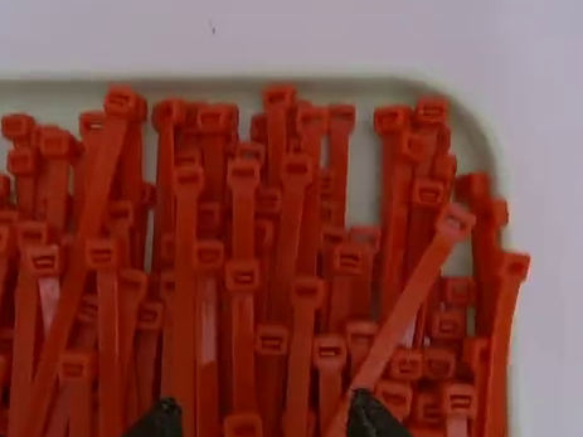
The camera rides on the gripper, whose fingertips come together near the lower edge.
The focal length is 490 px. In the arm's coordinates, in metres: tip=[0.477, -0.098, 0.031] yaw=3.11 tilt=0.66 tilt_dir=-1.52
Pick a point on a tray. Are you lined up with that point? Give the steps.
Tray: pixel (39, 87)
Spot straight below the gripper: (274, 396)
Error right in the image ≈ -0.075 m
Error up in the image ≈ 0.097 m
Image right, in the arm's axes = (cos(yaw), sin(yaw)) = (cos(3.11), sin(3.11)) = (-1.000, 0.032)
Image up, in the arm's axes = (-sin(yaw), cos(yaw)) = (-0.032, -1.000)
Move = error right * image right + error up * image up = -0.075 * (-1.000, 0.032) + 0.097 * (-0.032, -1.000) = (0.072, -0.099) m
New position = tip + move = (0.477, -0.098) + (0.072, -0.099) = (0.549, -0.197) m
Distance to move = sqrt(0.072^2 + (-0.099)^2) = 0.122 m
Lined up (within 0.02 m)? 0.122 >= 0.02, so no
